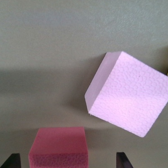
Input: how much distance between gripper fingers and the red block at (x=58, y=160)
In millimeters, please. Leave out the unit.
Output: 11
